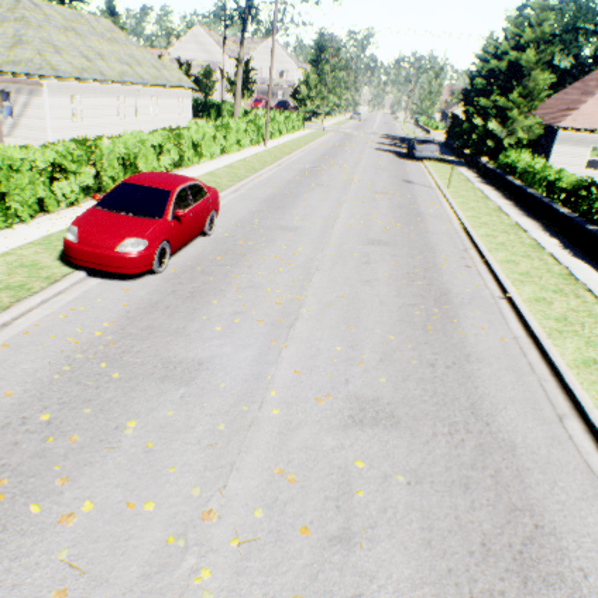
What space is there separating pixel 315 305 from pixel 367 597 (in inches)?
220

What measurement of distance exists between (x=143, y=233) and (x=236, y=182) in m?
10.7

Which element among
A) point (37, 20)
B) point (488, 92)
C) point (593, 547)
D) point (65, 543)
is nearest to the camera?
point (65, 543)

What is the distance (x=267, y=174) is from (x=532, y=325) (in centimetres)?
1606

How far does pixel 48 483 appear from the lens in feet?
14.7

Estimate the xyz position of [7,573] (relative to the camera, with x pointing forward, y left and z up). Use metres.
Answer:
(3.67, 2.38, -2.23)

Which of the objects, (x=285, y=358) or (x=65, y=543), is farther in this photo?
(x=285, y=358)

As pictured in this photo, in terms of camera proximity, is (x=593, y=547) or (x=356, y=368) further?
(x=356, y=368)

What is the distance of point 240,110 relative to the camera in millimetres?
49920

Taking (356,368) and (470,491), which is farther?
(356,368)

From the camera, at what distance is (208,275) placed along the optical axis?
970 cm

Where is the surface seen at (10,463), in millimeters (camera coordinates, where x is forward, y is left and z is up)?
(4646, 3007, -1702)

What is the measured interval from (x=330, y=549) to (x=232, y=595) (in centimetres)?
97

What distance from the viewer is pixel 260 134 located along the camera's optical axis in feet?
107

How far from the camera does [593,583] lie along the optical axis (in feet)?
14.1

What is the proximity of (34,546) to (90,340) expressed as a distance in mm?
3480

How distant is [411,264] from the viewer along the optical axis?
467 inches

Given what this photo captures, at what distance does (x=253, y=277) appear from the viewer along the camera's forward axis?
990 cm

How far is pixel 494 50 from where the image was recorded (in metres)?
38.1

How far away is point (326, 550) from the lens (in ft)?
13.8

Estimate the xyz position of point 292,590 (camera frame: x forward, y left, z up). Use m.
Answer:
(3.86, 0.06, -2.41)

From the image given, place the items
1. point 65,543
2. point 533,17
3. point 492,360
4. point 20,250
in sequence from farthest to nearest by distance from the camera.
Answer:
point 533,17 > point 20,250 > point 492,360 > point 65,543

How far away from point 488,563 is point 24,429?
16.4ft
